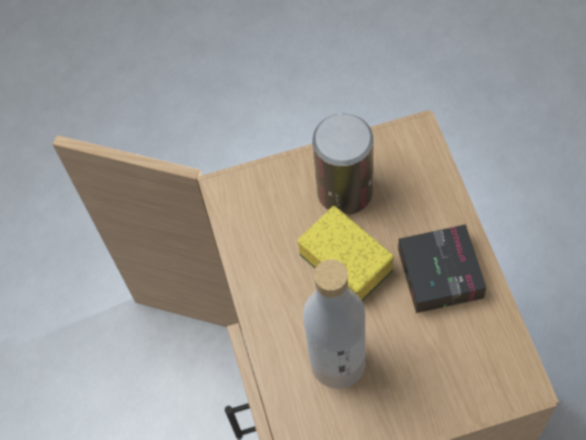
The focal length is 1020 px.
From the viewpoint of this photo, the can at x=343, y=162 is one hundred eight centimetres away.
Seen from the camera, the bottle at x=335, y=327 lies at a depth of ninety-six centimetres.
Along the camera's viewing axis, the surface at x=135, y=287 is one hundred sixty-four centimetres out.
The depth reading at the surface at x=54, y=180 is one hundred eighty-four centimetres.
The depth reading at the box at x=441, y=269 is one hundred twelve centimetres.
